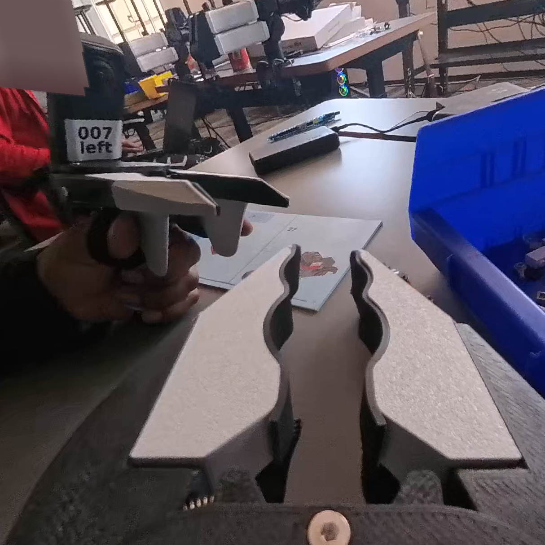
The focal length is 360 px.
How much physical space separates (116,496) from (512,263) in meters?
0.265

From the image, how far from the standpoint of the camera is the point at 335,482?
167mm

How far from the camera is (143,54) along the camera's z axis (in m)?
1.697

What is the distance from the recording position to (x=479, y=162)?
0.225 metres

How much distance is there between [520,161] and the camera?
0.225 meters

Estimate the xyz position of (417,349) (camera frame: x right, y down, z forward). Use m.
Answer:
(0.036, 0.019, 0.082)

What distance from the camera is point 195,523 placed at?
5.2cm

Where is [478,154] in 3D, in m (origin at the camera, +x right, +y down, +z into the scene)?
(0.140, -0.078, 0.223)

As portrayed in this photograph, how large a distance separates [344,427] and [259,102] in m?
1.599

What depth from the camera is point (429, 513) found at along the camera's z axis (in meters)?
0.048

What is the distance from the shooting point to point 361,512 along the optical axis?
0.164 feet

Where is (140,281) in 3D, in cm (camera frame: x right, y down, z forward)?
(-9.0, 0.8, 28.6)

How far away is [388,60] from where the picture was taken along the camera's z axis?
4.254 metres

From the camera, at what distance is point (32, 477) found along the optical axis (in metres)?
0.239
